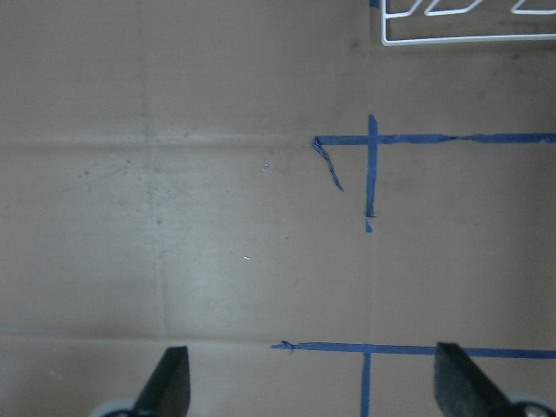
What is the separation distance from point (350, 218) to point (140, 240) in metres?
0.248

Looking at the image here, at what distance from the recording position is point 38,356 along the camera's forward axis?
519mm

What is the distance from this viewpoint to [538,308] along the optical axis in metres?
0.450

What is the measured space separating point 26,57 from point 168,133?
0.609ft

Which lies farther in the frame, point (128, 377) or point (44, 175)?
point (128, 377)

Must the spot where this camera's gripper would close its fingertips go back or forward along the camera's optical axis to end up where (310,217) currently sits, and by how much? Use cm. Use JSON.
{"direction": "forward", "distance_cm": 29.8}

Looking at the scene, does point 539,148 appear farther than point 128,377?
No

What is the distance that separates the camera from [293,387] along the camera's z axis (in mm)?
491

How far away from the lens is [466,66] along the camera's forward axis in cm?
41.9

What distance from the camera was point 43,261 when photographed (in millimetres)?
497

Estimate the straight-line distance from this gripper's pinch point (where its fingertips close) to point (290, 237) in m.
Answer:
0.305

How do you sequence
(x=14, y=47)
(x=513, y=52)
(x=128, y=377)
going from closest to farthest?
(x=513, y=52) → (x=14, y=47) → (x=128, y=377)

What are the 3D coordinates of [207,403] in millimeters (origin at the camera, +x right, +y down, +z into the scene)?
(-91, 244, 506)

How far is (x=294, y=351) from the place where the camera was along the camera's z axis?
1.588 feet

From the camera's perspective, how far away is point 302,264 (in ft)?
1.533

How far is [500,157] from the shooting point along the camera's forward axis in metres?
0.430

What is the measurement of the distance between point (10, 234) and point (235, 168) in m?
0.295

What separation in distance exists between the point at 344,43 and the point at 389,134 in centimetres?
10.8

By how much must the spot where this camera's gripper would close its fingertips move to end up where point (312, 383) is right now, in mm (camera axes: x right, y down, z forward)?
(27, 154, 328)

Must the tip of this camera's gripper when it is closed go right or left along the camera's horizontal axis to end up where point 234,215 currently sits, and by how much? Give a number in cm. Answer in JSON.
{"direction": "left", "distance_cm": 6.3}

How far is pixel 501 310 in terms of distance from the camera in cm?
45.4

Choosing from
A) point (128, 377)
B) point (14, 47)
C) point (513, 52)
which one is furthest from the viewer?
point (128, 377)

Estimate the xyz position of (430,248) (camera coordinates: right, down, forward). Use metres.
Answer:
(0.168, 0.045, 0.451)

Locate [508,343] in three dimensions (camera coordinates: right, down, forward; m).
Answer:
(0.261, 0.154, 0.459)

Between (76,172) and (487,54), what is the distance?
18.63 inches

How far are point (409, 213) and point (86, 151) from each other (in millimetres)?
376

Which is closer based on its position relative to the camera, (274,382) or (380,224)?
(380,224)
